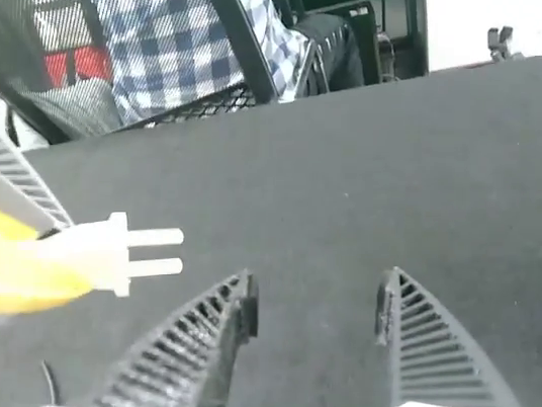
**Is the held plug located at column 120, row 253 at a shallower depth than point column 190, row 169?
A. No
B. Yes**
B

